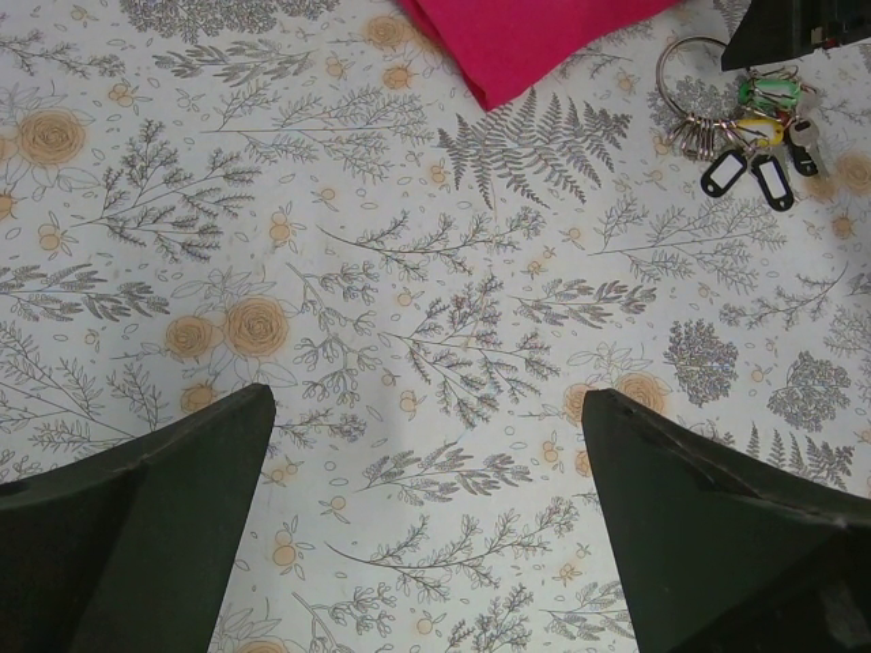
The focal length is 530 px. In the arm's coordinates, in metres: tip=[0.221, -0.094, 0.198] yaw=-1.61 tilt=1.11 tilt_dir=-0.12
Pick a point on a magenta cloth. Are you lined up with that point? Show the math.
Magenta cloth: at (506, 44)
Going straight down, the gripper lands at: (380, 430)
Error right in the image ≈ 0.083 m
Error up in the image ≈ 0.280 m
Image right, in the arm's axes = (cos(yaw), sin(yaw)) = (cos(-1.61), sin(-1.61)) = (-0.039, -0.999)
Image up, in the arm's axes = (-sin(yaw), cos(yaw)) = (0.999, -0.039)
Move = error right * image right + error up * image up = 0.083 * (-0.039, -0.999) + 0.280 * (0.999, -0.039) = (0.276, -0.094) m
Target = tip + move = (0.221, -0.094) + (0.276, -0.094) = (0.497, -0.188) m
Distance to move = sqrt(0.276^2 + (-0.094)^2) = 0.292 m
Lined up (within 0.02 m)? 0.292 >= 0.02, so no
